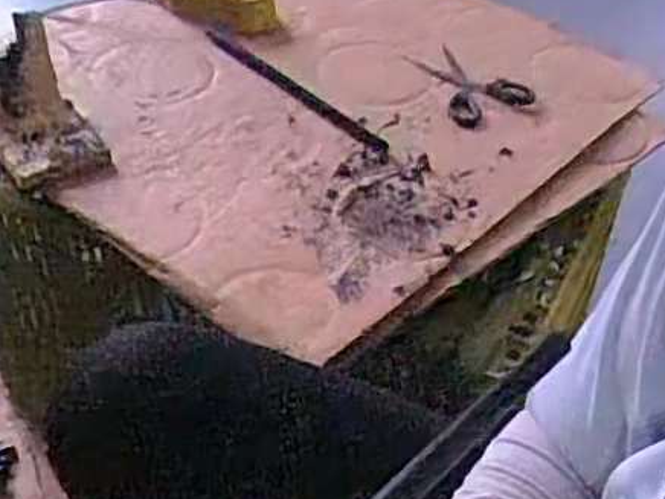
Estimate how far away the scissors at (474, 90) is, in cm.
91.5
